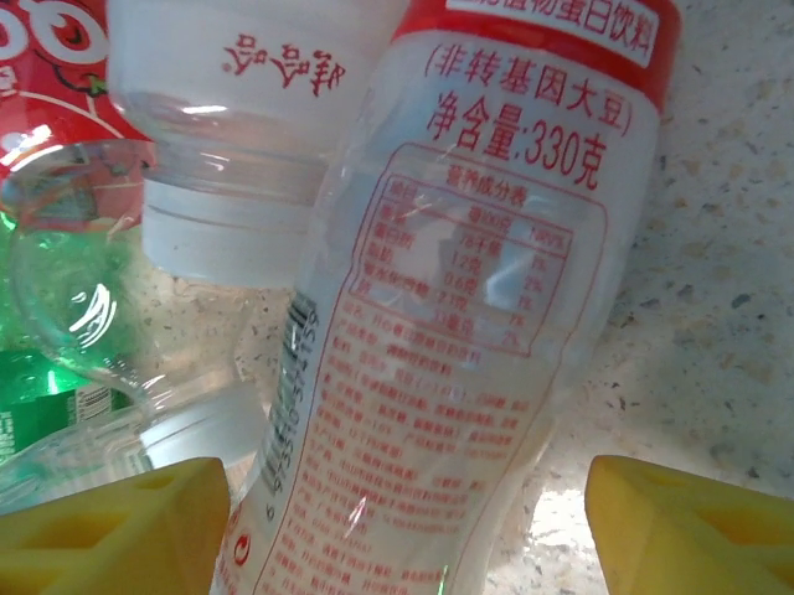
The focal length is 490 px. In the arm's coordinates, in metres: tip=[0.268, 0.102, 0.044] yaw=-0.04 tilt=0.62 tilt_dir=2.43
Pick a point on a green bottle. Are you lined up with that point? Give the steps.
Green bottle: at (45, 397)
Where the gripper would land if it went straight down: (406, 482)
Gap right in the picture ≈ -0.136 m
Gap up in the picture ≈ -0.001 m
Picture right, in the arm's axes = (cos(yaw), sin(yaw)) = (cos(-0.04), sin(-0.04)) = (0.999, -0.040)
Picture up, in the arm's axes = (-sin(yaw), cos(yaw)) = (0.040, 0.999)
Move = gap right × picture right + gap up × picture up = -0.136 × (0.999, -0.040) + (-0.001) × (0.040, 0.999) = (-0.136, 0.004) m
Target = tip + move = (0.268, 0.102) + (-0.136, 0.004) = (0.132, 0.106) m
Distance to move = √((-0.136)² + 0.004²) = 0.136 m
Lined up (within 0.02 m)? 0.136 ≥ 0.02, so no
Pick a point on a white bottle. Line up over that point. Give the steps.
White bottle: at (478, 207)
Where the gripper would land if it went straight down: (406, 482)
Gap right in the picture ≈ 0.021 m
Gap up in the picture ≈ 0.049 m
Picture right, in the arm's axes = (cos(yaw), sin(yaw)) = (cos(-0.04), sin(-0.04)) = (0.999, -0.040)
Picture up, in the arm's axes = (-sin(yaw), cos(yaw)) = (0.040, 0.999)
Move = gap right × picture right + gap up × picture up = 0.021 × (0.999, -0.040) + 0.049 × (0.040, 0.999) = (0.023, 0.048) m
Target = tip + move = (0.268, 0.102) + (0.023, 0.048) = (0.291, 0.150) m
Distance to move = √(0.023² + 0.048²) = 0.053 m
Already lined up (within 0.02 m)? 0.053 ≥ 0.02, so no
